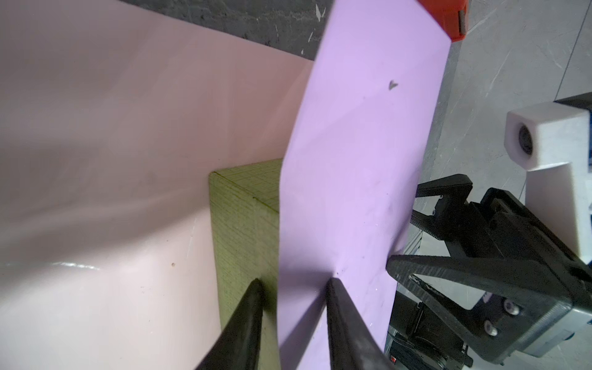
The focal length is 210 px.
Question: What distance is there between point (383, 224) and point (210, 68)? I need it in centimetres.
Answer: Approximately 12.4 cm

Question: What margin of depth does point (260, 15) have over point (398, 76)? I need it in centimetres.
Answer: Approximately 4.0 cm

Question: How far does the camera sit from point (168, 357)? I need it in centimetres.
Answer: Approximately 12.5 cm

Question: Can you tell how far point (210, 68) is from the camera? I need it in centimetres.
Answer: Approximately 10.6 cm

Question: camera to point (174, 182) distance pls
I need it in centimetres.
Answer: Approximately 10.6 cm

